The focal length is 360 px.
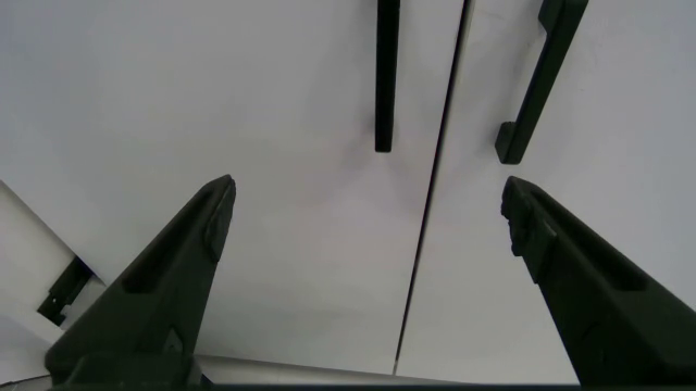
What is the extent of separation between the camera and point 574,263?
89 millimetres

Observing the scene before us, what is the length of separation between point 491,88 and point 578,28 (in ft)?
0.171

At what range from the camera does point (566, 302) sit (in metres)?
0.092

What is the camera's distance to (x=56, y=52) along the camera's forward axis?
0.777 feet

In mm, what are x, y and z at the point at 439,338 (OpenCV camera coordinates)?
(121, 185, 462)

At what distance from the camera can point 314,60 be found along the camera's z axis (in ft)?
0.726

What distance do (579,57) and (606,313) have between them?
0.180 m

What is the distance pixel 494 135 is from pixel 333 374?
51.1 centimetres

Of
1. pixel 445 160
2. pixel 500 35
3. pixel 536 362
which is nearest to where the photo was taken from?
pixel 500 35

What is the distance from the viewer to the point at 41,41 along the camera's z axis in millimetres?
233

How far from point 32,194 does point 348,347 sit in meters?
0.419

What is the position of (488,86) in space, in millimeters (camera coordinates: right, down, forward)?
(89, -68, 221)

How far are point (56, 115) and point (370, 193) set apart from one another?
0.255 metres

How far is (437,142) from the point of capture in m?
0.260

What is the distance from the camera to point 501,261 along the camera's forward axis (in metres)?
0.337

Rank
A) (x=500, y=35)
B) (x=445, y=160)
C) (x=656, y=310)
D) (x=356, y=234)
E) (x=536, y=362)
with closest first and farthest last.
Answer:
(x=656, y=310) → (x=500, y=35) → (x=445, y=160) → (x=356, y=234) → (x=536, y=362)

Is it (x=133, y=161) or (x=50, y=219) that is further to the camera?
(x=50, y=219)

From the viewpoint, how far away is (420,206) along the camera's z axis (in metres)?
0.303

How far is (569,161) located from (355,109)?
15.6cm

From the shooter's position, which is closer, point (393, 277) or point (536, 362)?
point (393, 277)

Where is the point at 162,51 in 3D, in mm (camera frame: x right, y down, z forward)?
(-118, -93, 228)

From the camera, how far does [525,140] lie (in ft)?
0.720

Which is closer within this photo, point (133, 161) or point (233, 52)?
point (233, 52)
